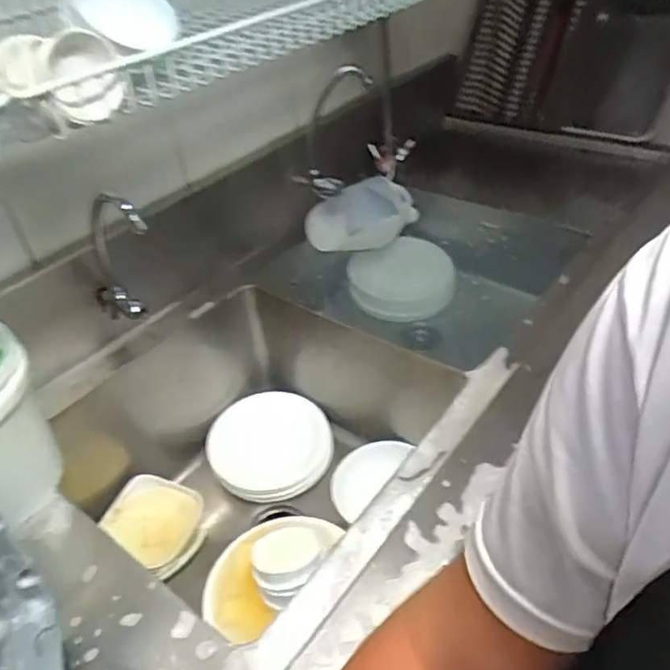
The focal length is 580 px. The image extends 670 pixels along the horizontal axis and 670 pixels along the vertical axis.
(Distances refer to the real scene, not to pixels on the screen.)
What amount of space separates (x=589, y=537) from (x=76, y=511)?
662 mm

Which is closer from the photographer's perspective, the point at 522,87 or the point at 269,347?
the point at 269,347

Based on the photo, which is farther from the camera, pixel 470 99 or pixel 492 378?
pixel 470 99

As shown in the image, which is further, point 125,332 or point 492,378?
point 125,332

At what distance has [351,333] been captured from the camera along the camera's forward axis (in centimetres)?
110.0

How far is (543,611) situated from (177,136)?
83.9cm

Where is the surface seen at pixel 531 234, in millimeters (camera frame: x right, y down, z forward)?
(425, -218, 1259)

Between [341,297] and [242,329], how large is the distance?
217 mm

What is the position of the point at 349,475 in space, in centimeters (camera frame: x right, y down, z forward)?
(2.7, 25.9, 108.0)

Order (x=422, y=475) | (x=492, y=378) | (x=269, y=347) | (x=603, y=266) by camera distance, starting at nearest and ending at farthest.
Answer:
(x=422, y=475) → (x=492, y=378) → (x=603, y=266) → (x=269, y=347)

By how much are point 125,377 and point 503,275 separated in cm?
77.4

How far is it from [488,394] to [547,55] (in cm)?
131.6

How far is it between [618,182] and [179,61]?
119.9 centimetres

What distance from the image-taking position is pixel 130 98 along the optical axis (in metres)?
0.571

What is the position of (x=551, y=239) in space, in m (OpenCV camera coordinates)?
(0.468, -0.207, 1.257)

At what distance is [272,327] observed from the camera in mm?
1163

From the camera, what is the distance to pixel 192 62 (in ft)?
2.128

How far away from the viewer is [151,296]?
3.544 feet

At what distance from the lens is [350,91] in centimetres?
127.1

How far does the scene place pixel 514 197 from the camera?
4.754 ft

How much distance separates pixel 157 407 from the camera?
3.681 feet

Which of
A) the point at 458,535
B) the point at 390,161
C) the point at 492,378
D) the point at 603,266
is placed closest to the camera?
the point at 458,535

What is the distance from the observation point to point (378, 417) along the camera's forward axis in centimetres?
125.3
